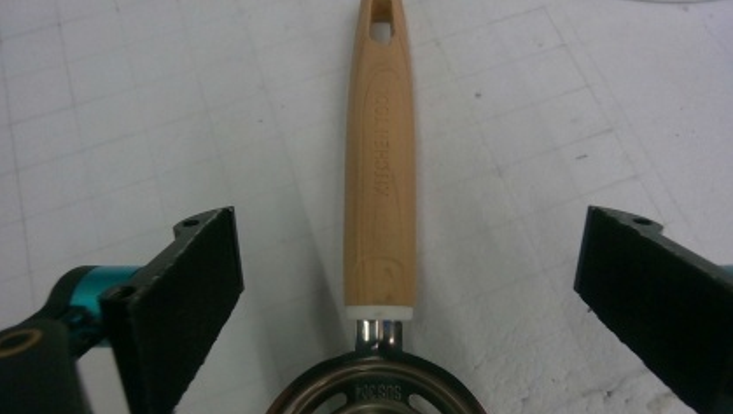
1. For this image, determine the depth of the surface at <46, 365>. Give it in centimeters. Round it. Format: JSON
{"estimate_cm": 5}
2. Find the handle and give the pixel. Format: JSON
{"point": [380, 173]}
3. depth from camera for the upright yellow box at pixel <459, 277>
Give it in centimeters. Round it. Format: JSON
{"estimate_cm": null}
